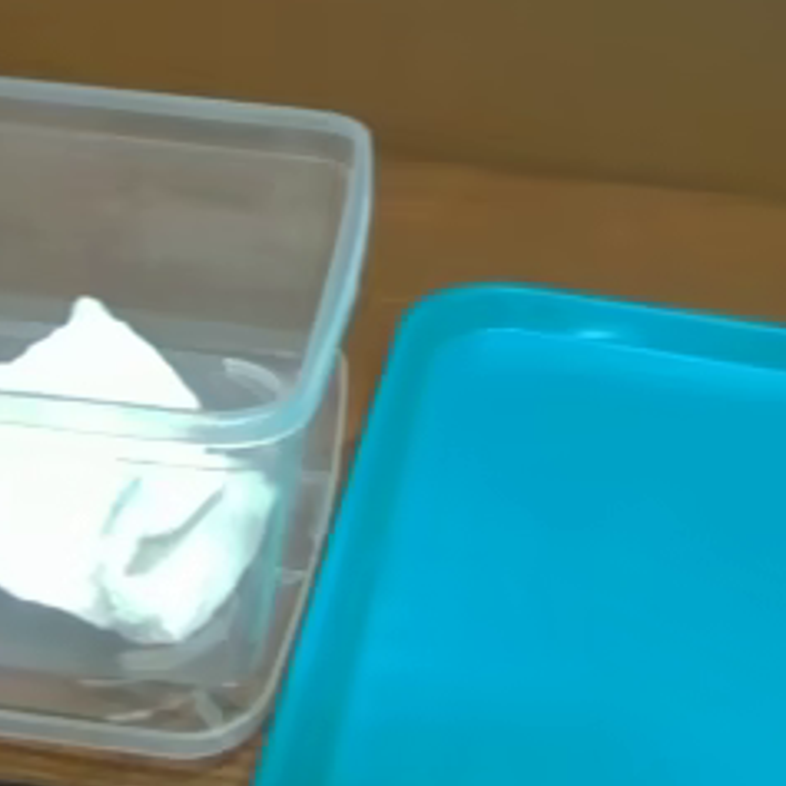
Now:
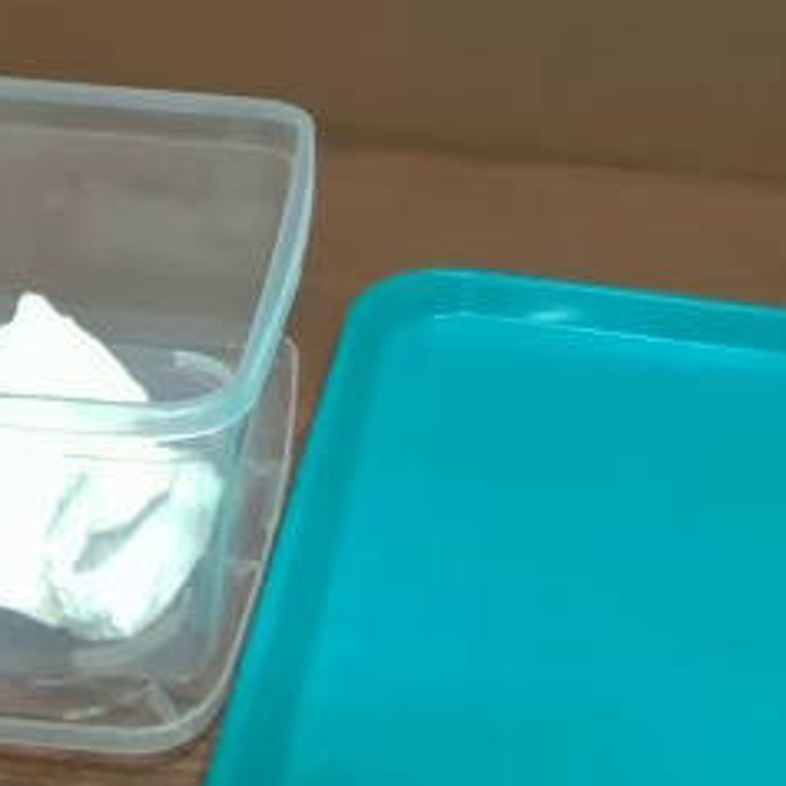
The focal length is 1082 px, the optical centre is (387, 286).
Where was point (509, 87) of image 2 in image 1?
[561, 104]
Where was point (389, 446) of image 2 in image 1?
[436, 460]
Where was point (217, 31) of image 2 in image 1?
[272, 42]
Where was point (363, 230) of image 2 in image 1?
[412, 243]
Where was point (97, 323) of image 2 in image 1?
[151, 328]
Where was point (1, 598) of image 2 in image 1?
[53, 598]
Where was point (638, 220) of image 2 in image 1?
[689, 240]
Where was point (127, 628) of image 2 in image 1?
[176, 632]
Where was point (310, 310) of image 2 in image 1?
[362, 322]
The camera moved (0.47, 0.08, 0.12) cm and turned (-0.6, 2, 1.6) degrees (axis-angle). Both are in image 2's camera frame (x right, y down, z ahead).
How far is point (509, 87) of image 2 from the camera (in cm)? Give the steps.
In image 1: (561, 104)
Lens distortion: small
Without the rotation = (561, 104) rotated by (0.6, -2, -1.6) degrees = (517, 89)
Disparity in x = 517 - 509 = 8 px, too small to triangulate
Estimated depth ≈ 59.2 cm
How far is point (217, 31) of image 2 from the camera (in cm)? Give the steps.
In image 1: (272, 42)
Lens distortion: small
Without the rotation = (272, 42) rotated by (0.6, -2, -1.6) degrees = (226, 33)
Disparity in x = 226 - 217 = 9 px, too small to triangulate
Estimated depth ≈ 58.2 cm
